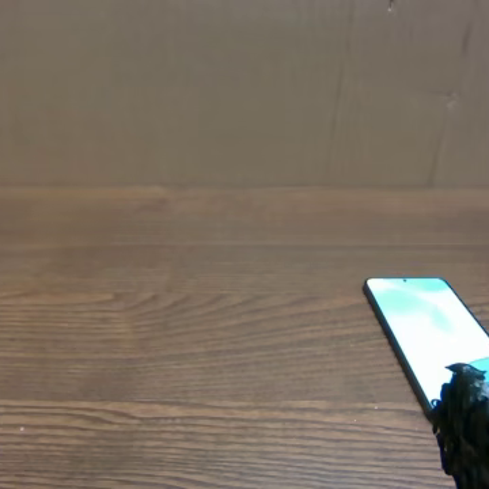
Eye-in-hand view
the depth at the phone? Use a full sentence.
In camera coordinates, the phone has a depth of 34.1 cm.
which way to nudge the arm for the phone, left or right
Use a full sentence.
Measured against the claw, the phone lies right.
